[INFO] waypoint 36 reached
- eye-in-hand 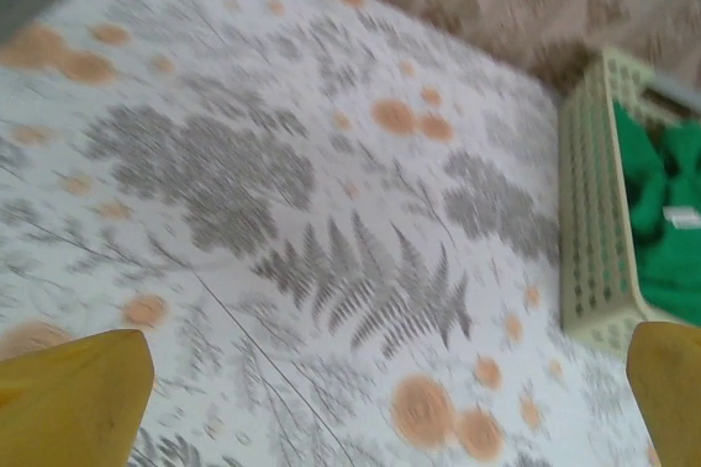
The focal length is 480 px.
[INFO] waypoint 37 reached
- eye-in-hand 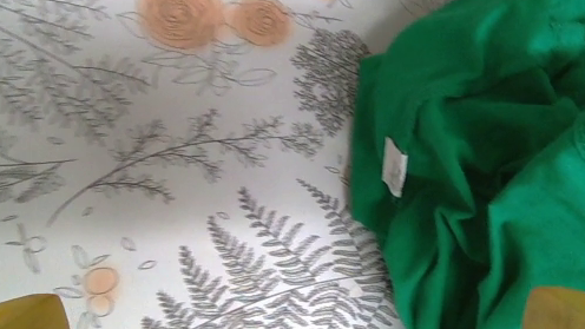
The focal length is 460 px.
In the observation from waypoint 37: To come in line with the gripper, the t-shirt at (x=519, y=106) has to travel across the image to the left.
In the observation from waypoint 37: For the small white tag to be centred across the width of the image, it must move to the left.
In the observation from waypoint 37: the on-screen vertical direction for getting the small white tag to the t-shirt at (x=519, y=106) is up
